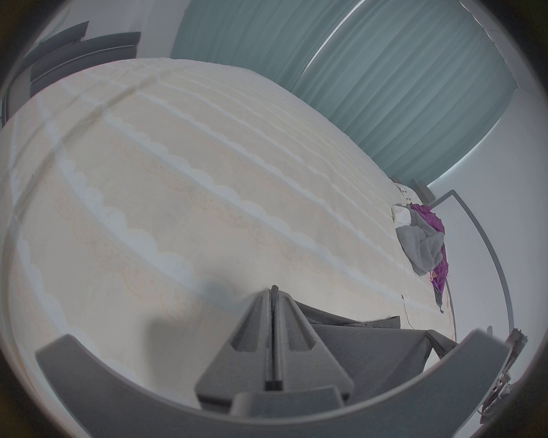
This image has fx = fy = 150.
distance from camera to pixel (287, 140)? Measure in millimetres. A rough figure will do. 263
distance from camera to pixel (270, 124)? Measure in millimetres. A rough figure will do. 267
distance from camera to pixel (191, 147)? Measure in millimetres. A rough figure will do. 136
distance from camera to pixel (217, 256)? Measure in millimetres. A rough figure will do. 98
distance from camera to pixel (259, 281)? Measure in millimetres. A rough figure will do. 104
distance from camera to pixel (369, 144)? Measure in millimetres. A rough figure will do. 1164
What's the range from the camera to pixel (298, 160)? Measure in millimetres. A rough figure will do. 238
